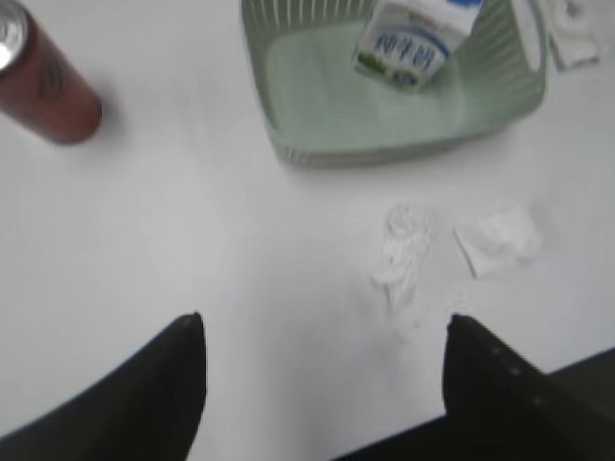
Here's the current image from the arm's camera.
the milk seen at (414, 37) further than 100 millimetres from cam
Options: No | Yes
Yes
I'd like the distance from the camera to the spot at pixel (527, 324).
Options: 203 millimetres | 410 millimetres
410 millimetres
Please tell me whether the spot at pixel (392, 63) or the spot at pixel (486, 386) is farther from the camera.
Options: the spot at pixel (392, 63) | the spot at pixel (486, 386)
the spot at pixel (392, 63)
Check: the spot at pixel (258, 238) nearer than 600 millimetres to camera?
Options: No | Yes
Yes
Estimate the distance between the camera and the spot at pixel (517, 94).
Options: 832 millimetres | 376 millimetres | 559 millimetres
376 millimetres
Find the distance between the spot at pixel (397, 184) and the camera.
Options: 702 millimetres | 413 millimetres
413 millimetres
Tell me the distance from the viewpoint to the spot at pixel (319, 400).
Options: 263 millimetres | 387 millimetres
387 millimetres
